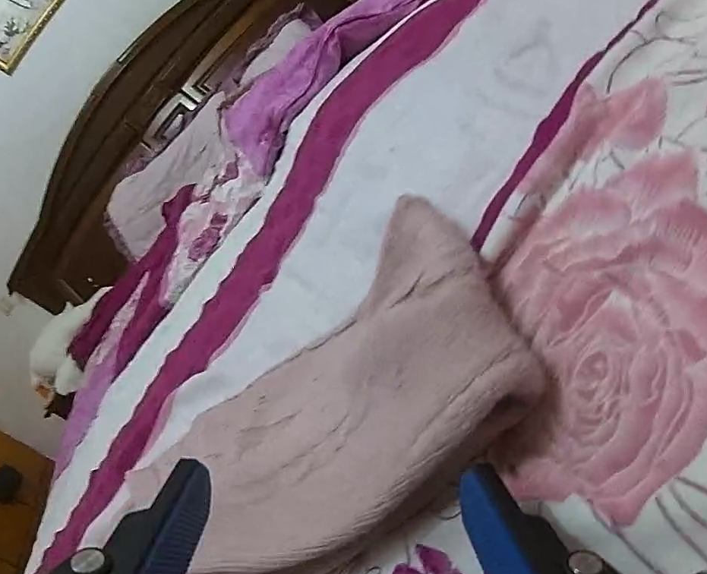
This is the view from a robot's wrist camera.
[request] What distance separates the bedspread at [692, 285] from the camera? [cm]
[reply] The bedspread at [692, 285] sits about 10.3 cm away.
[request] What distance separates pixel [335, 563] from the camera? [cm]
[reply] Pixel [335, 563] sits about 16.3 cm away.
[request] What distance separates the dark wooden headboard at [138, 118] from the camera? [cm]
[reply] The dark wooden headboard at [138, 118] sits about 167.1 cm away.
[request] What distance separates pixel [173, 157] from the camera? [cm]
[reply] Pixel [173, 157] sits about 161.2 cm away.
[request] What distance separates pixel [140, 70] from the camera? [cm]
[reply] Pixel [140, 70] sits about 160.1 cm away.
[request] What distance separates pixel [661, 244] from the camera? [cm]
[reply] Pixel [661, 244] sits about 11.8 cm away.
